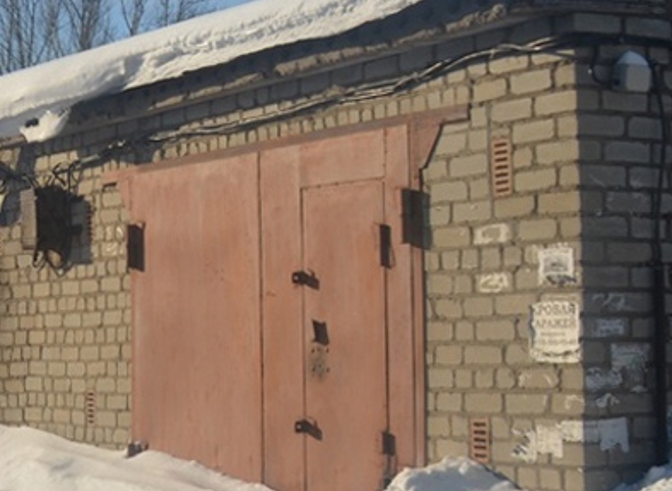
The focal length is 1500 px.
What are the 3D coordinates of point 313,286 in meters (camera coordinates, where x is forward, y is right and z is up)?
(10.40, -0.15, -0.29)

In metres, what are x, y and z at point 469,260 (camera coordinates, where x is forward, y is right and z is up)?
(9.35, 0.83, -0.10)

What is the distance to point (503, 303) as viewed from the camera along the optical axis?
914 cm

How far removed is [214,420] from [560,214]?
3658 millimetres

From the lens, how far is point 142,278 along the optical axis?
12.2 metres

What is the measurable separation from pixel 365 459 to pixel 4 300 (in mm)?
5283

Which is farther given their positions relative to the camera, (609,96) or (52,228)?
(52,228)

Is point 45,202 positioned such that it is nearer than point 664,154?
No

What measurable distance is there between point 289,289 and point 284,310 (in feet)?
0.53

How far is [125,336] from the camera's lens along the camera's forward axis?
40.5 feet

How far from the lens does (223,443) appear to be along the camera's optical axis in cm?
1121

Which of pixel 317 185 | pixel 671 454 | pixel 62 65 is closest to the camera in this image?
pixel 671 454

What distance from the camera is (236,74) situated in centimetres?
1095

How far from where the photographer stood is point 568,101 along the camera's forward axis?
28.8 ft

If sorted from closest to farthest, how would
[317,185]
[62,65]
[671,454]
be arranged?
1. [671,454]
2. [317,185]
3. [62,65]

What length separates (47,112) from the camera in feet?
42.0

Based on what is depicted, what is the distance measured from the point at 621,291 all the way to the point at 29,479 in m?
5.47

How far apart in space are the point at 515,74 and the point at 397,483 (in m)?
2.56

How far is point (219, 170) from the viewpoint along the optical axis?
11.4m

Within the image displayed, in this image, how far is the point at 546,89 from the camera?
351 inches

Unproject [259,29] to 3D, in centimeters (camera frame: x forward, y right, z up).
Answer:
(1045, -54, 150)

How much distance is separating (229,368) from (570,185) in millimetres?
3474
